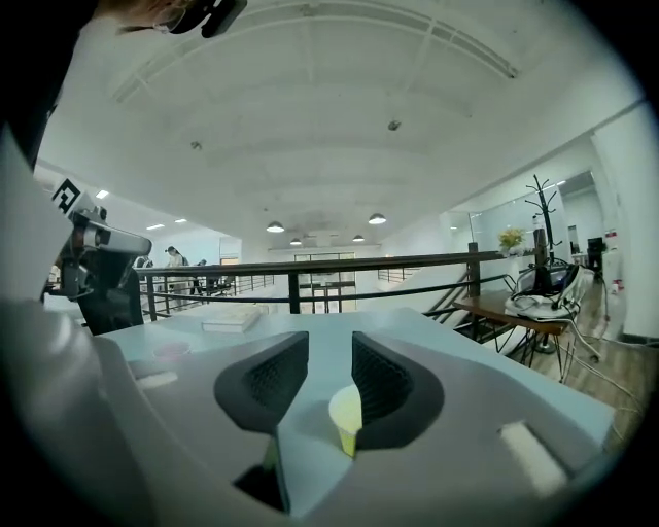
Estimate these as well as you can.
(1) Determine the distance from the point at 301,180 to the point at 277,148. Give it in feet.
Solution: 4.7
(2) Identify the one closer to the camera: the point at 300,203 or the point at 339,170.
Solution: point at 339,170
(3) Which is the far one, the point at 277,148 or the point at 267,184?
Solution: point at 267,184
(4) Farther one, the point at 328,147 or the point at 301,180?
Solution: point at 301,180
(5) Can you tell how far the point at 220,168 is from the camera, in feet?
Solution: 10.7
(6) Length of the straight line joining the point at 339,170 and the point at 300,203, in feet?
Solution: 7.6
